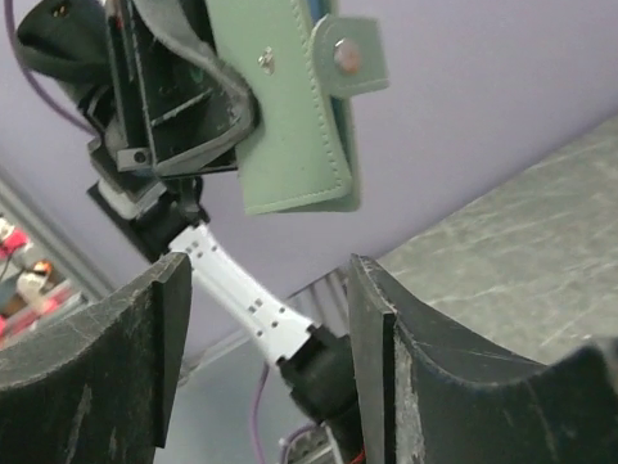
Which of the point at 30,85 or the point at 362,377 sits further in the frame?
the point at 30,85

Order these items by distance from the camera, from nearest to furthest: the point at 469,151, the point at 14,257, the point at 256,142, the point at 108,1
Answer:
the point at 256,142, the point at 108,1, the point at 469,151, the point at 14,257

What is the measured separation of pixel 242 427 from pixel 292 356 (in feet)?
0.781

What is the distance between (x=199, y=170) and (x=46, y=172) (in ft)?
1.802

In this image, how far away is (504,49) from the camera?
790mm

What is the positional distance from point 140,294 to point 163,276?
0.58 inches

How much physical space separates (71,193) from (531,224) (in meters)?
0.629

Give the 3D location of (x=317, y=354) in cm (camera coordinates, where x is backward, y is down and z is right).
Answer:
(-58.4, 12.5, 0.8)

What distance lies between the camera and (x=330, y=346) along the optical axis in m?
0.584

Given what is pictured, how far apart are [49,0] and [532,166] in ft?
2.422

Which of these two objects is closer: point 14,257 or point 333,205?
point 333,205

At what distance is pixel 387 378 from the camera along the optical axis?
0.300 feet

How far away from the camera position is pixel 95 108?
1.152 feet

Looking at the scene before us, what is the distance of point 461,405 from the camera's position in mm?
54

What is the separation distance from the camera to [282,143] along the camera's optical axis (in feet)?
0.652

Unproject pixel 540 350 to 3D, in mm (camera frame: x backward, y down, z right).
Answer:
(-627, 129, 253)

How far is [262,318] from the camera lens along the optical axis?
592mm

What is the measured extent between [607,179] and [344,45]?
0.712 m

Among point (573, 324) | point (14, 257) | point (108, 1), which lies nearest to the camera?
point (108, 1)

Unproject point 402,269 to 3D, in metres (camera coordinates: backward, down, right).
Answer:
(-0.837, 0.054, 0.138)

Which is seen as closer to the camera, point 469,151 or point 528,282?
point 528,282

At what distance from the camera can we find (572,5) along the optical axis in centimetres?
78.3

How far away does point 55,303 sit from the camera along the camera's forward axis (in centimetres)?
130.6
